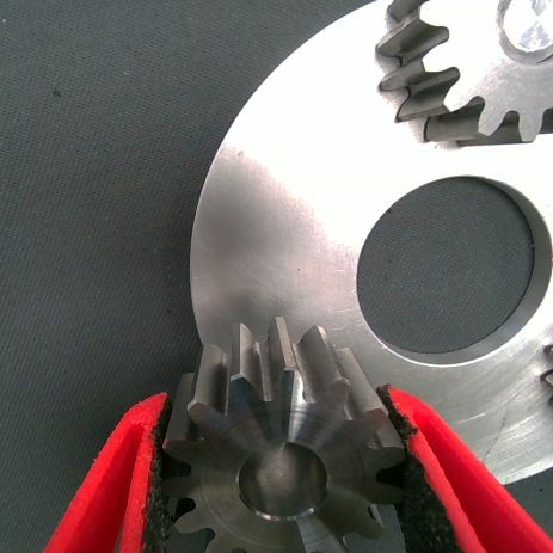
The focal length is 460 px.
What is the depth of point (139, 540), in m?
0.06
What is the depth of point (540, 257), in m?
0.12
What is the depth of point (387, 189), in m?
0.11
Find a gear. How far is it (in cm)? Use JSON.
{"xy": [286, 436], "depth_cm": 7.7}
